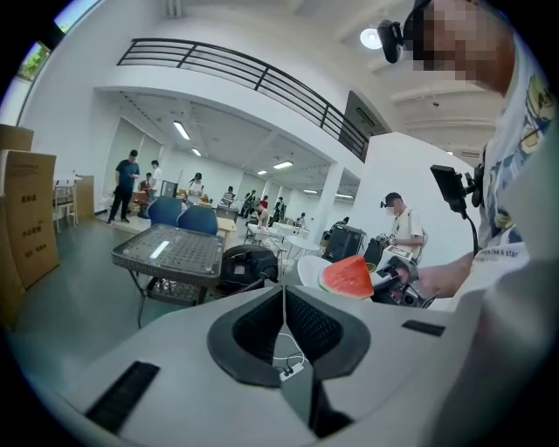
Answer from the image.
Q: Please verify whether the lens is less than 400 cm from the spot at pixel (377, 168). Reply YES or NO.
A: YES.
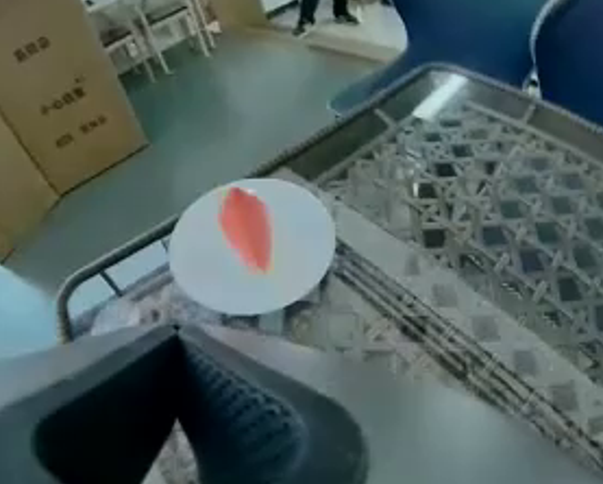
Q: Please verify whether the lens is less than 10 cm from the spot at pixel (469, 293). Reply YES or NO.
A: NO.
